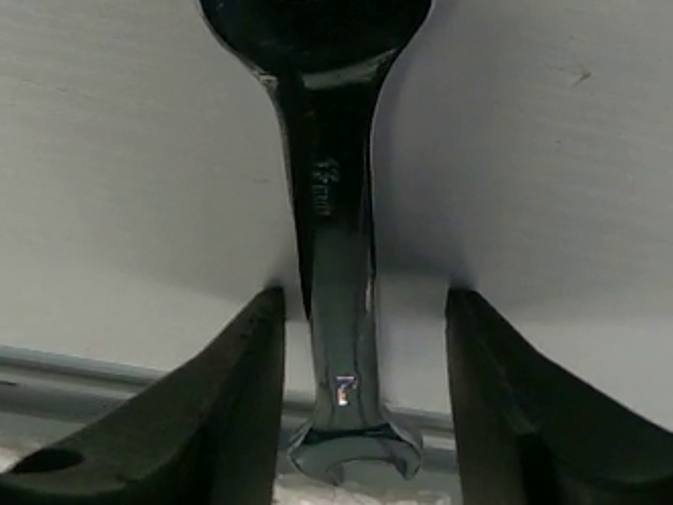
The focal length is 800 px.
Need the farther of the spot at (625, 394) and the silver wrench at (322, 98) from the camera. Answer in a sentence.
Of the spot at (625, 394) and the silver wrench at (322, 98), the one farther from the camera is the spot at (625, 394).
Range to the spot at (334, 222)? Answer in a sentence.
The spot at (334, 222) appears at a camera distance of 127 mm.
Estimate the real-world distance between the silver wrench at (322, 98) and the spot at (131, 216). Answer in a sentence.
The distance separating the silver wrench at (322, 98) and the spot at (131, 216) is roughly 45 mm.
I'd like the distance from the camera to the spot at (131, 216). Answer in a sentence.
The distance from the camera to the spot at (131, 216) is 134 mm.
Does the spot at (342, 235) fall at a range of less than 300 mm from the camera?
yes
From the spot at (413, 263), how far is the spot at (671, 328)? Answer in a sentence.
Measured in 3D, the distance from the spot at (413, 263) to the spot at (671, 328) is 54 mm.
